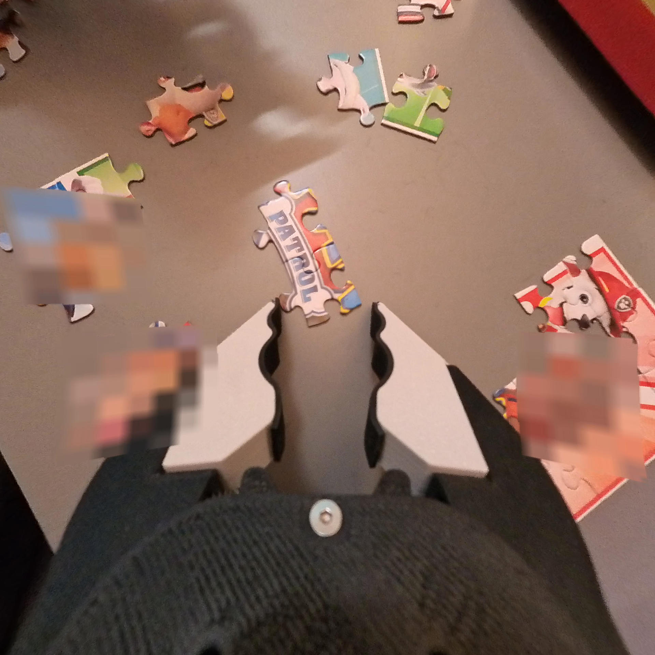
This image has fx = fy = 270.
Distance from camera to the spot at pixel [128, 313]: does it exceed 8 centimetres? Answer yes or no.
yes

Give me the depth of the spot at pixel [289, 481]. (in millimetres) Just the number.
145

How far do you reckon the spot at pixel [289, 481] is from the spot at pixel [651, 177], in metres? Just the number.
0.287

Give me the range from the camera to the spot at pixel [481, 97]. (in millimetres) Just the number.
176

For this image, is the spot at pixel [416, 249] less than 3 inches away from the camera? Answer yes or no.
no

